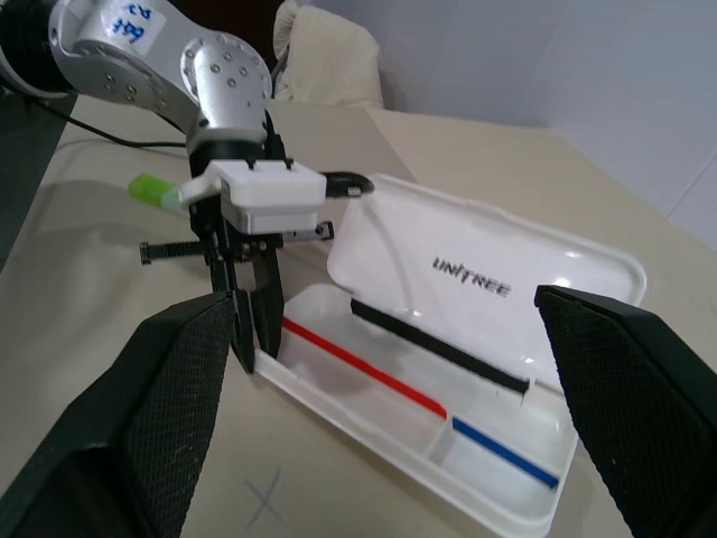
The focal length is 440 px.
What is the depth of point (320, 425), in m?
0.24
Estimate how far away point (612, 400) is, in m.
0.07
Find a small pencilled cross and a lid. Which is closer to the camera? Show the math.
Small pencilled cross: pixel (262, 498), depth ~ 21.1 cm
Lid: pixel (454, 266), depth ~ 31.0 cm
Compare the depths: 21.1 < 31.0
Closer to the camera: small pencilled cross
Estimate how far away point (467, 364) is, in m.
0.30
